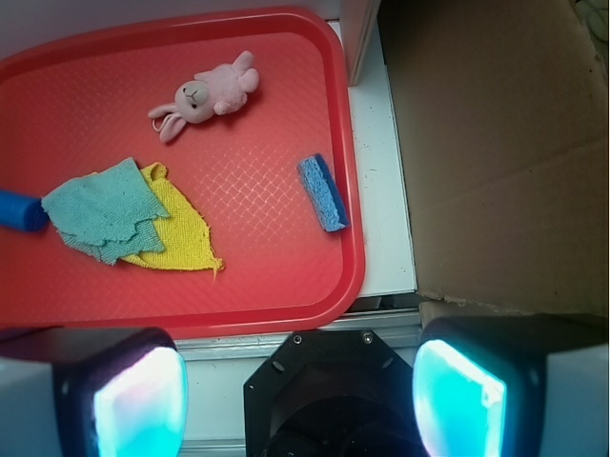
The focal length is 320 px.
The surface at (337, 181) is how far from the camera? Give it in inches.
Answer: 12.1 in.
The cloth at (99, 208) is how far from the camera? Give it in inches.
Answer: 12.1 in.
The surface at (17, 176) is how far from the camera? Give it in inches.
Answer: 12.6 in.
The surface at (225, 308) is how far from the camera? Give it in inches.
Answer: 12.2 in.
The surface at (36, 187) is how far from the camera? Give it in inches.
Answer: 12.6 in.
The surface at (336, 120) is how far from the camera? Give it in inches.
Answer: 12.2 in.
